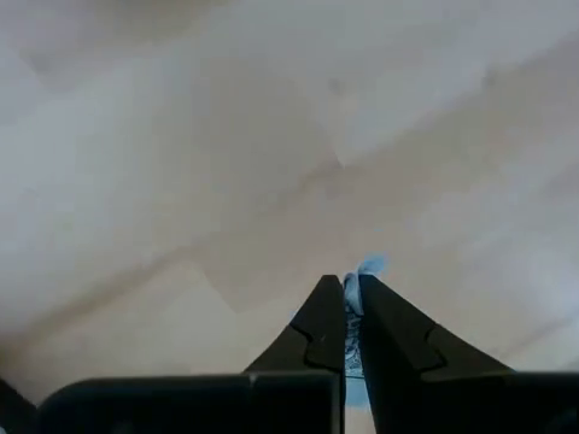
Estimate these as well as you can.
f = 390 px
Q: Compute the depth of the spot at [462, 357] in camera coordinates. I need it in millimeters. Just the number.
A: 60
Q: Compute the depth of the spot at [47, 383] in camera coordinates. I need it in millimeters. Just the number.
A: 215
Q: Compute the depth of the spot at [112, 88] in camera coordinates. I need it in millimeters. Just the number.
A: 176
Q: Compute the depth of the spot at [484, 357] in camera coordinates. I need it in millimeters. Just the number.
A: 59
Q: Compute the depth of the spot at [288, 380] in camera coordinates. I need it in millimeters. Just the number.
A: 36
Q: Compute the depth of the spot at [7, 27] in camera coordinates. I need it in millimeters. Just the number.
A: 158
